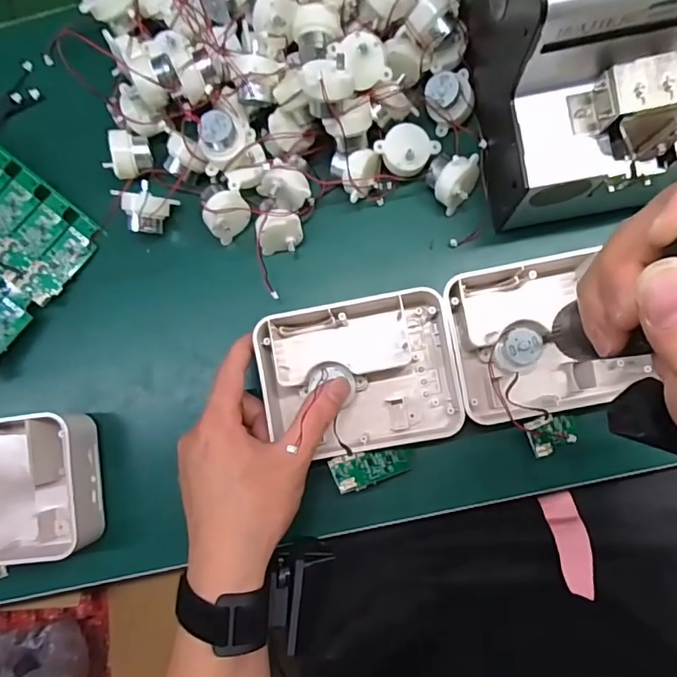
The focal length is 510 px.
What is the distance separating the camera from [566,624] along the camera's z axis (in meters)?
0.394

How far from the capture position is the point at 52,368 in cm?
39.2

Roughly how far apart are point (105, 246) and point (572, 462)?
1.237 ft

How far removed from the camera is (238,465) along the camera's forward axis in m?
0.294

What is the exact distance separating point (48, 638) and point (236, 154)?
0.896 m

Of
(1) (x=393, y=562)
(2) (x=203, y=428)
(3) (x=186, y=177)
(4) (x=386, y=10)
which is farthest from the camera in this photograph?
(1) (x=393, y=562)

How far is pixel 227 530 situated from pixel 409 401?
15.2 cm

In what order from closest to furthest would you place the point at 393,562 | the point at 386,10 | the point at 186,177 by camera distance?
the point at 386,10 < the point at 186,177 < the point at 393,562

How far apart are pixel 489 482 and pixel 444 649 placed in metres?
0.144

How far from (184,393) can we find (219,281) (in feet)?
0.292

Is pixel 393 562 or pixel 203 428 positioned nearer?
pixel 203 428

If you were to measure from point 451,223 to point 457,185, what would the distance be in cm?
3.1

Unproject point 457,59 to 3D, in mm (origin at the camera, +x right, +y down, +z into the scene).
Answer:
(83, -191, 368)

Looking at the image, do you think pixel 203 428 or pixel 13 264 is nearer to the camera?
pixel 203 428

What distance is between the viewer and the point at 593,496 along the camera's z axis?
1.532ft

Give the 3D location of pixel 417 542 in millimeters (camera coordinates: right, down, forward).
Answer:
(69, 178, 430)

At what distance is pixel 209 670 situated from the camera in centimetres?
27.4

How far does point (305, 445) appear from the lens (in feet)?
1.011

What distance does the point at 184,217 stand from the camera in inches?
15.59

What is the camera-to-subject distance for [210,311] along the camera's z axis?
0.391 meters

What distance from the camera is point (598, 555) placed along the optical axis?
43.5cm

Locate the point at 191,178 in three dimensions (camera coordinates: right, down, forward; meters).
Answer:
(-0.108, -0.116, 0.390)

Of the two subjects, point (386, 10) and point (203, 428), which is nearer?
point (203, 428)
